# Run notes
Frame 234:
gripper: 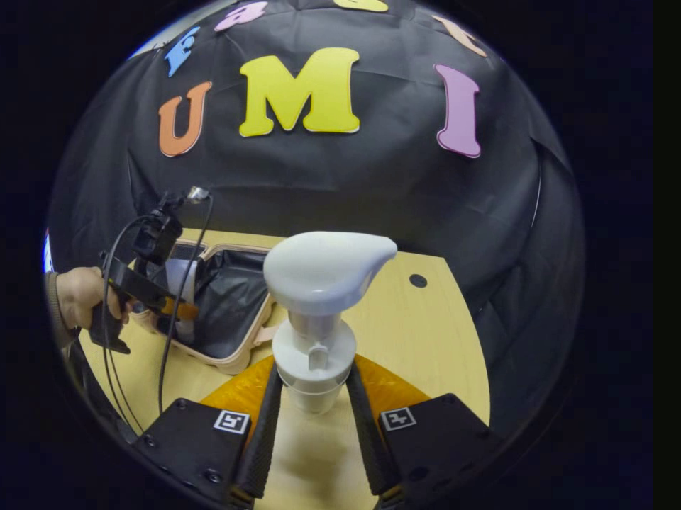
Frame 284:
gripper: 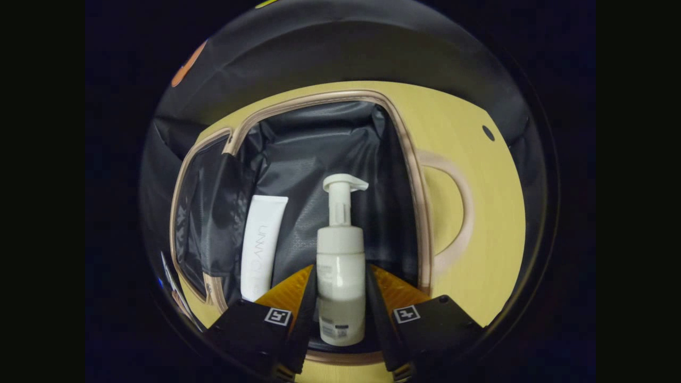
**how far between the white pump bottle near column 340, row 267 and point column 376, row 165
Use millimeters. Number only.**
180

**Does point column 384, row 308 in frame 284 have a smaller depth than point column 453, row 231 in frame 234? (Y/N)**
Y

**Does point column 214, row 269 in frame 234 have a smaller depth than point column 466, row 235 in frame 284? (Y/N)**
N

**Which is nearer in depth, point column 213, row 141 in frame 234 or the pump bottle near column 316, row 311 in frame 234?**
pump bottle near column 316, row 311 in frame 234

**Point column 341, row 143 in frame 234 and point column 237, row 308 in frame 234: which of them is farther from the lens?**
point column 341, row 143 in frame 234

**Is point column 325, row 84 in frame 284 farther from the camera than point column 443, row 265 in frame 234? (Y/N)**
N

